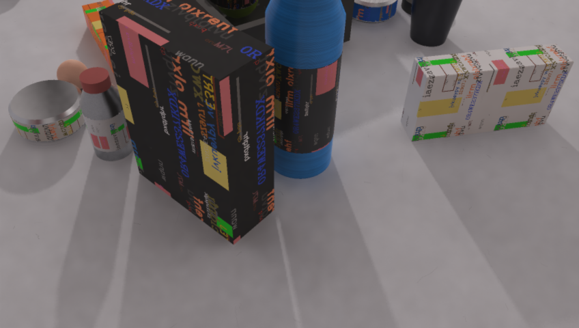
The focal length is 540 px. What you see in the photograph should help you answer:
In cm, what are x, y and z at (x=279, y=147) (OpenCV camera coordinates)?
(-1.1, -1.8, 58.8)

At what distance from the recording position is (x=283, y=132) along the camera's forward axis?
1.871 ft

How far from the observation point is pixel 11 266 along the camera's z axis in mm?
523

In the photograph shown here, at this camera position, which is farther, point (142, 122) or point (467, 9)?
point (467, 9)

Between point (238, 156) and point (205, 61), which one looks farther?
point (238, 156)

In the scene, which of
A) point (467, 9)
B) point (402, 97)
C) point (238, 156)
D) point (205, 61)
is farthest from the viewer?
point (467, 9)

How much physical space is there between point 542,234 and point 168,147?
39.3 centimetres

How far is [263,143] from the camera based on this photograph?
1.624 ft

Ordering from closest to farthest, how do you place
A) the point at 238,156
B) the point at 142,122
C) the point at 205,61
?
the point at 205,61 → the point at 238,156 → the point at 142,122

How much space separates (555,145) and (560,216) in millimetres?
117

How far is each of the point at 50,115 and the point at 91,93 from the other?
92 millimetres

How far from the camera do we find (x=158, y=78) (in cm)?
46.2

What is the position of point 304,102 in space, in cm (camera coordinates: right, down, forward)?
(1.5, -6.1, 53.5)

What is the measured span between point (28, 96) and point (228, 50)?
0.35m

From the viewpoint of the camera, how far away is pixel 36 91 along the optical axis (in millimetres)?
658

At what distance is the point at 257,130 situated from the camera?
0.48 m

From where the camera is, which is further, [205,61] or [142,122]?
[142,122]

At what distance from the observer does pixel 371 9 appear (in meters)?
0.83

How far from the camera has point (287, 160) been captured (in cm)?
59.6

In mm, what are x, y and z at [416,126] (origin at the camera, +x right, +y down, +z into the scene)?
(151, -44, 643)

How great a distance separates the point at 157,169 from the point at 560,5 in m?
0.74

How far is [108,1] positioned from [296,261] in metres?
0.53

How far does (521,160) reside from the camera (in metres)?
0.64
